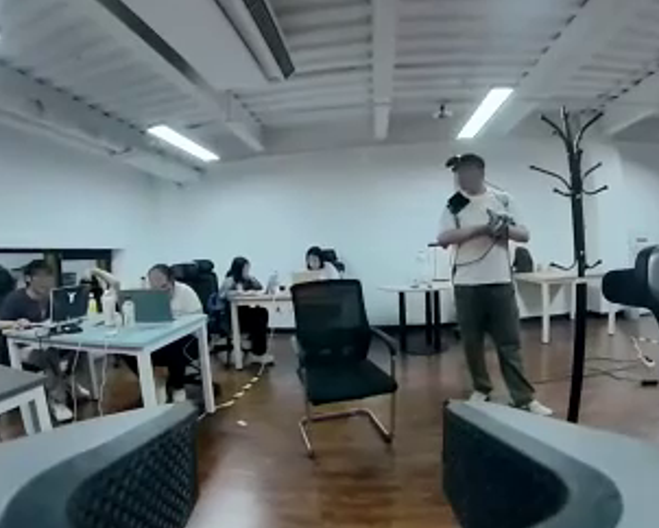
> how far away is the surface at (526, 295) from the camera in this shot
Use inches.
It's 165.1 in away.
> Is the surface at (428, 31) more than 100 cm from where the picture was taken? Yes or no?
yes
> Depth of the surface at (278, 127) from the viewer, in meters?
About 4.268 m from the camera.
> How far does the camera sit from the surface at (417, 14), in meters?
The camera is 2.089 m from the surface at (417, 14).
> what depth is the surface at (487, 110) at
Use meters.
2.689 m, roughly.
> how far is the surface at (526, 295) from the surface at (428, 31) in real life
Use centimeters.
Roughly 356.0 cm.
